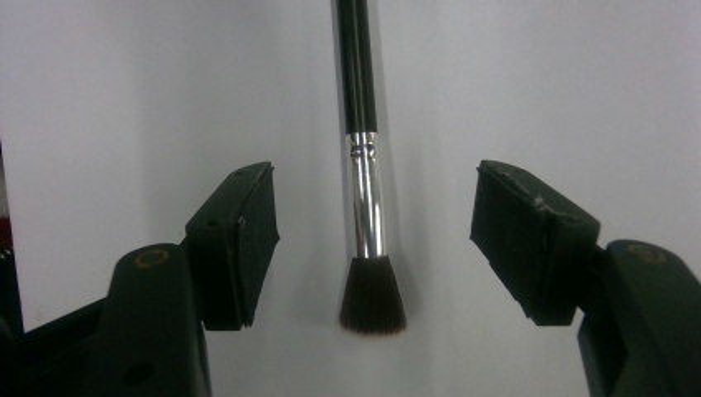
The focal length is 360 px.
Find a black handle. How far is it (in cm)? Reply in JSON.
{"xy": [354, 30], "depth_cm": 13.3}
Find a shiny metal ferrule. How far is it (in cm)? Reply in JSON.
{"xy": [371, 247], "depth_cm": 13.5}
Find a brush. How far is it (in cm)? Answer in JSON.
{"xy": [372, 316], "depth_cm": 12.8}
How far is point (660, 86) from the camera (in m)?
0.14
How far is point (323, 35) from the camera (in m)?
0.14
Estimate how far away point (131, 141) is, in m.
0.14
